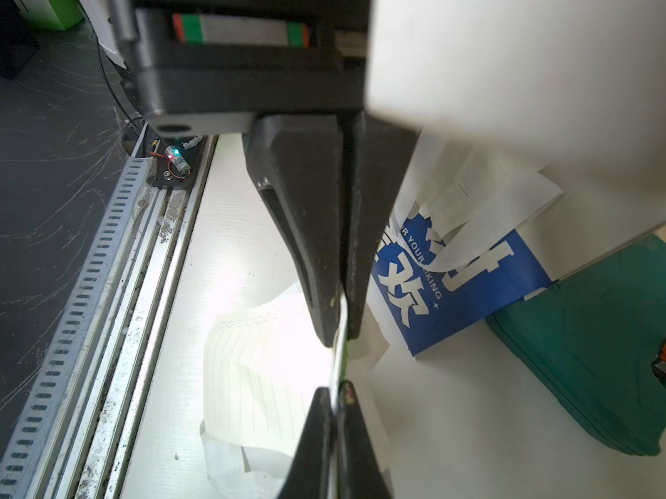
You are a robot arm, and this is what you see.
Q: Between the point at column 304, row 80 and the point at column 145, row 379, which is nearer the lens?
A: The point at column 304, row 80, I think.
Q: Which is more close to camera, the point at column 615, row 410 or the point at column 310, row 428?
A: the point at column 310, row 428
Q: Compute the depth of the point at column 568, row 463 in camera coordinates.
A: Somewhere near 0.323 meters.
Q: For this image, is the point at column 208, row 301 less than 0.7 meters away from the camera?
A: Yes
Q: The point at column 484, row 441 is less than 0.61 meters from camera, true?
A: Yes
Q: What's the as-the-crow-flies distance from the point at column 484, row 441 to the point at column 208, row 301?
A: 0.372 meters or so.
